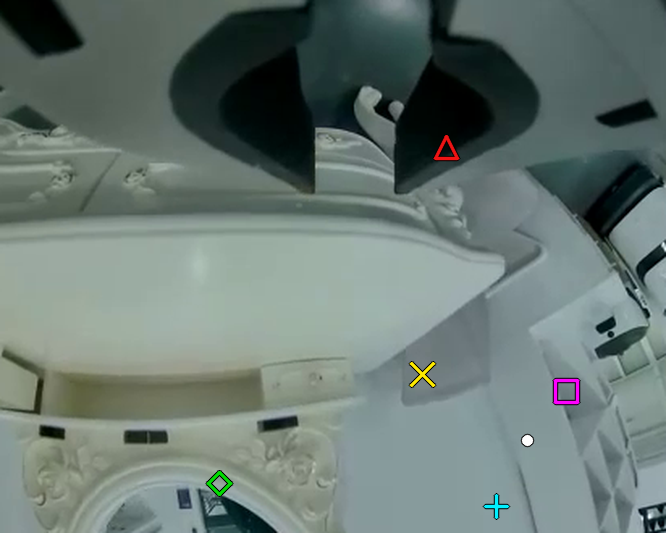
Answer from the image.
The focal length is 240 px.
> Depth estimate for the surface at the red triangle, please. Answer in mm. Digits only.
57
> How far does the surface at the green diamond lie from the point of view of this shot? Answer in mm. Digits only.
314
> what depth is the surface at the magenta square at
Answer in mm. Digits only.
894
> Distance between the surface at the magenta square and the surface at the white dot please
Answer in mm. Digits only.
694
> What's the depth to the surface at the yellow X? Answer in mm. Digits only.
604
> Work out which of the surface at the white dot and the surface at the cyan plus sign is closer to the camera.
surface at the cyan plus sign
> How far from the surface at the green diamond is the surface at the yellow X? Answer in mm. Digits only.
557
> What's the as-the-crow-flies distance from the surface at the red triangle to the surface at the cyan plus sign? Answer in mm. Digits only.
1007
